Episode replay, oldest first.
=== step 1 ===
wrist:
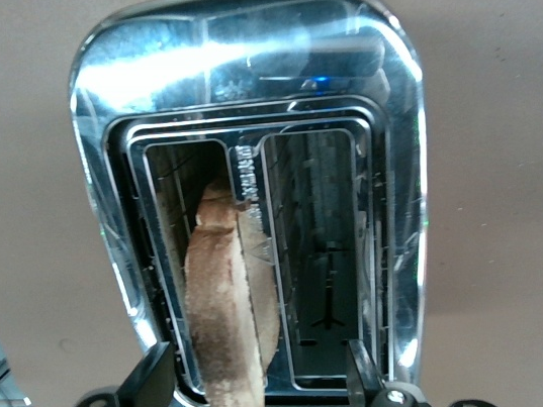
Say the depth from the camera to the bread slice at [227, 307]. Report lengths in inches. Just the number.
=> 5.8
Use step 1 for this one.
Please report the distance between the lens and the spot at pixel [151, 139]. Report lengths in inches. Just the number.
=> 6.6
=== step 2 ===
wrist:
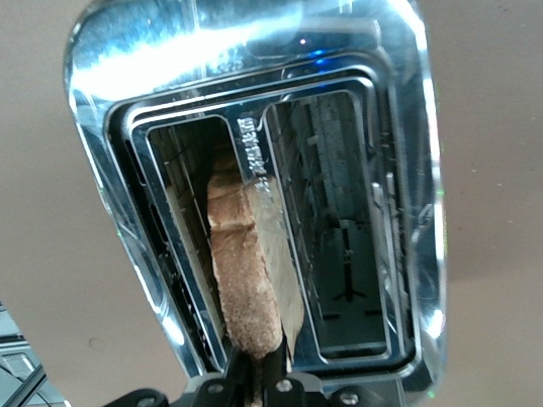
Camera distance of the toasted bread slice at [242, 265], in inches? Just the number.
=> 5.4
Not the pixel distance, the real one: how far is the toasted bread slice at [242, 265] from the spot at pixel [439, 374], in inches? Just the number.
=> 5.6
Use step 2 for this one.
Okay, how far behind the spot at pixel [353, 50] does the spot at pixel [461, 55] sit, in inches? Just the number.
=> 6.3
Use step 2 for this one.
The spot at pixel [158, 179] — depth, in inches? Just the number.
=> 7.0
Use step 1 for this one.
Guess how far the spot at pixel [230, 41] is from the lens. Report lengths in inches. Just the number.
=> 5.7
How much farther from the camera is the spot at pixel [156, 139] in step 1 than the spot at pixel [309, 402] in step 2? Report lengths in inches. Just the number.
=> 2.1
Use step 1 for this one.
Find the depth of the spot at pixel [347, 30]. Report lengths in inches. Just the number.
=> 5.5
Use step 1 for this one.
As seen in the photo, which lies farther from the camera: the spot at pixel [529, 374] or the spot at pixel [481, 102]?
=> spot at pixel [529, 374]
